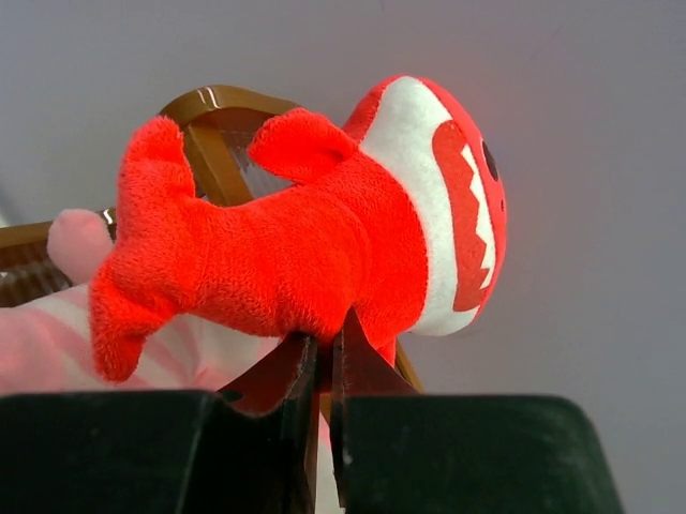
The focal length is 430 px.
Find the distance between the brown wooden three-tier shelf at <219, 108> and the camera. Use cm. That's 18.3 centimeters.
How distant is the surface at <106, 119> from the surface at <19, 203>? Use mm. Estimated: 126 millimeters.
